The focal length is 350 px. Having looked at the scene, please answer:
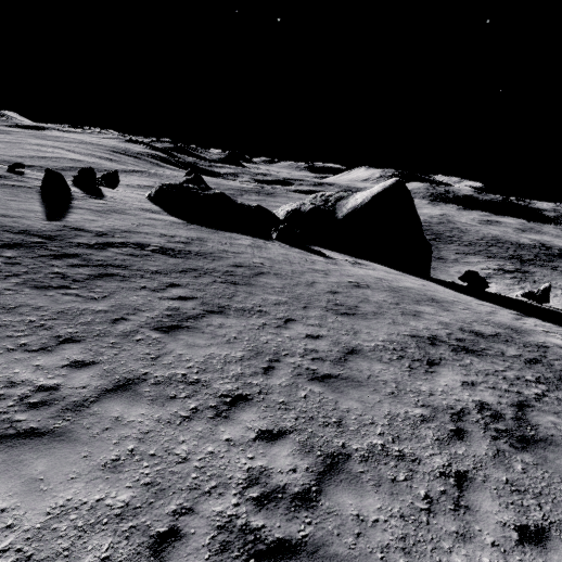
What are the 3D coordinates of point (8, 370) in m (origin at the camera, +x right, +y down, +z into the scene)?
(-5.21, 1.71, 6.39)

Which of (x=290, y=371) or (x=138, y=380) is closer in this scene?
(x=138, y=380)

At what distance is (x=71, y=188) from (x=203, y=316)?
19274mm

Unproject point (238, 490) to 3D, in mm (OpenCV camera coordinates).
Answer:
(-631, 3052, 5004)

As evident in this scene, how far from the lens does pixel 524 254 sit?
62217mm

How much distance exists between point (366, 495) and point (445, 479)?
1585 mm

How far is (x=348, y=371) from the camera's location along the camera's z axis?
8.54 meters

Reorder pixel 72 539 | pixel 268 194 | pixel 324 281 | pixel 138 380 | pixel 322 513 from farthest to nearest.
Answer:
pixel 268 194
pixel 324 281
pixel 138 380
pixel 322 513
pixel 72 539

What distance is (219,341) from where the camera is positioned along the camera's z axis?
28.7 ft

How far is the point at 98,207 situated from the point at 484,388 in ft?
64.9

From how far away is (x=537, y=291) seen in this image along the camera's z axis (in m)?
23.8

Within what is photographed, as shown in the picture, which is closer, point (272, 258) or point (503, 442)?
point (503, 442)

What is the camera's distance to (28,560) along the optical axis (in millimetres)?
3696

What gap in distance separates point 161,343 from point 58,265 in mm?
5873

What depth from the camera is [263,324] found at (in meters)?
10.0

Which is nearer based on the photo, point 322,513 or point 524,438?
point 322,513

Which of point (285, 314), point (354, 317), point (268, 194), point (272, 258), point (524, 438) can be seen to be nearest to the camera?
point (524, 438)

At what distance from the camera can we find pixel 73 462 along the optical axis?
193 inches

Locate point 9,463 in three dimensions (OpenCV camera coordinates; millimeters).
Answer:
(-3804, 2559, 4683)

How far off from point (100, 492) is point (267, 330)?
18.9 feet

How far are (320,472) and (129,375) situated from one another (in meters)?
4.09

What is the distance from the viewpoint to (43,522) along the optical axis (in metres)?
4.08

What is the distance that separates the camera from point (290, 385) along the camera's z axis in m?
7.58
